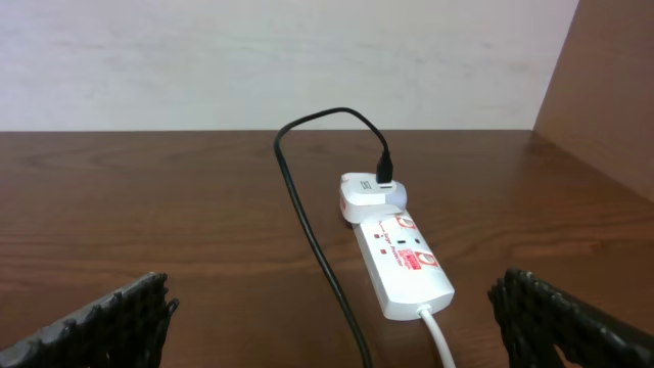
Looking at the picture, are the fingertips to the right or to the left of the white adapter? left
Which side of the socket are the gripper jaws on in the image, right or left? left
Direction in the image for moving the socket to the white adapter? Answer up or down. up
